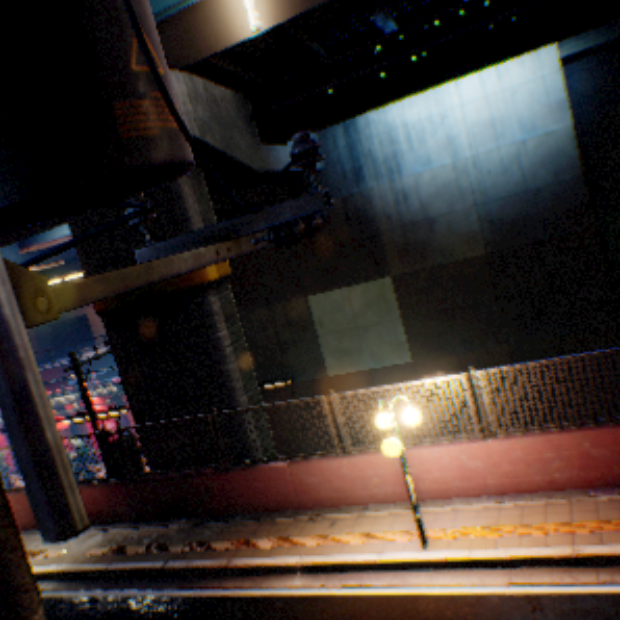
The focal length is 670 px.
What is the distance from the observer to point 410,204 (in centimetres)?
2248

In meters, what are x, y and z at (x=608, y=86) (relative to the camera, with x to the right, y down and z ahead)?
(8.77, -6.70, 22.36)

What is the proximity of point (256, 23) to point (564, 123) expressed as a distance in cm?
1083

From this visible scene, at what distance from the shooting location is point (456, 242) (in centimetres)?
2231

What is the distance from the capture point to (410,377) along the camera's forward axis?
23585mm

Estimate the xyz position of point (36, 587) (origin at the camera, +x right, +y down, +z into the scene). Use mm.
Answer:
(-691, 701, 1555)

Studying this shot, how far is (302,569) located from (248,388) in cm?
537

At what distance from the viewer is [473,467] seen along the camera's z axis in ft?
39.1

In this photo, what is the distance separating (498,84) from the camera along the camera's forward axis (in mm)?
21123

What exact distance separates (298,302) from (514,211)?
297 inches

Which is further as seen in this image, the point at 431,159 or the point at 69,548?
the point at 431,159

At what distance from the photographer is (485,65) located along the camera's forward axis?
17.4 metres

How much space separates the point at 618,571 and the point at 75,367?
12.7m

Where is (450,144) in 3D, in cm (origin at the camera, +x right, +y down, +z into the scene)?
(411, -503, 2180)

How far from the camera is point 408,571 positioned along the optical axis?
10447 millimetres

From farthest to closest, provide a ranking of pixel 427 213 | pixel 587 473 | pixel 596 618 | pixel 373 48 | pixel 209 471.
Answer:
pixel 427 213, pixel 373 48, pixel 209 471, pixel 587 473, pixel 596 618

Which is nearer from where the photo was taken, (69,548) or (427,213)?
(69,548)

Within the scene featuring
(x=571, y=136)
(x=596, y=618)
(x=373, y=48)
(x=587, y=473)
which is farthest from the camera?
(x=571, y=136)

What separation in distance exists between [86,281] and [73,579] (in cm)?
1265

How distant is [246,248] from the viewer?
11.0 ft

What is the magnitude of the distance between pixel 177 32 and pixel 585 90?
1381 centimetres

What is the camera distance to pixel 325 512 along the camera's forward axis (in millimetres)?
12734

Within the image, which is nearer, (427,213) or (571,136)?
(571,136)
